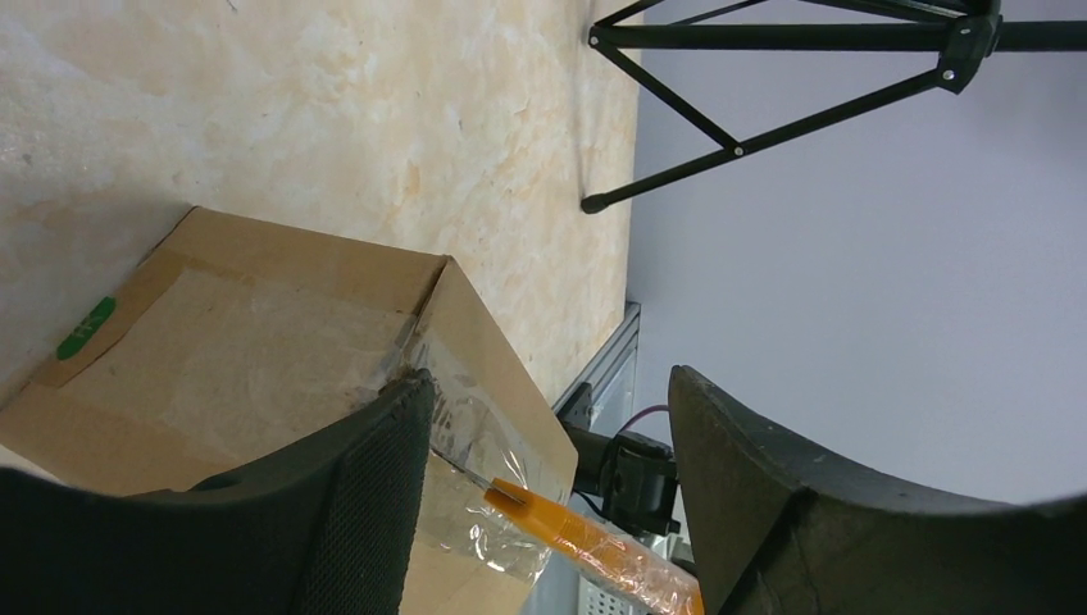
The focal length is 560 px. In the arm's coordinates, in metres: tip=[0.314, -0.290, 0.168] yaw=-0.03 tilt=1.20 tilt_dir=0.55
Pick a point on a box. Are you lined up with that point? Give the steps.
Box: at (265, 319)
Going straight down, the gripper lands at: (447, 357)
Error right in the picture ≈ -0.018 m
Error up in the picture ≈ 0.010 m
Picture right, in the arm's axes = (cos(yaw), sin(yaw)) = (cos(-0.03), sin(-0.03)) = (1.000, -0.030)
Picture up, in the arm's axes = (-sin(yaw), cos(yaw)) = (0.030, 1.000)
Move = error right · picture right + error up · picture up = -0.018 · (1.000, -0.030) + 0.010 · (0.030, 1.000) = (-0.018, 0.011) m
Target = tip + move = (0.314, -0.290) + (-0.018, 0.011) = (0.296, -0.279) m
Distance to move = √((-0.018)² + 0.011²) = 0.021 m
Lined up (within 0.02 m)? 0.021 ≥ 0.02, so no
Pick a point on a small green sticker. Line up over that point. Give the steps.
Small green sticker: at (89, 327)
Going straight down, the gripper lands at: (447, 357)
Error right in the picture ≈ -0.034 m
Error up in the picture ≈ 0.002 m
Picture right, in the arm's axes = (cos(yaw), sin(yaw)) = (cos(-0.03), sin(-0.03)) = (1.000, -0.030)
Picture up, in the arm's axes = (-sin(yaw), cos(yaw)) = (0.030, 1.000)
Move = error right · picture right + error up · picture up = -0.034 · (1.000, -0.030) + 0.002 · (0.030, 1.000) = (-0.034, 0.003) m
Target = tip + move = (0.314, -0.290) + (-0.034, 0.003) = (0.280, -0.287) m
Distance to move = √((-0.034)² + 0.003²) = 0.034 m
Lined up before moving (within 0.02 m)? 0.034 ≥ 0.02, so no
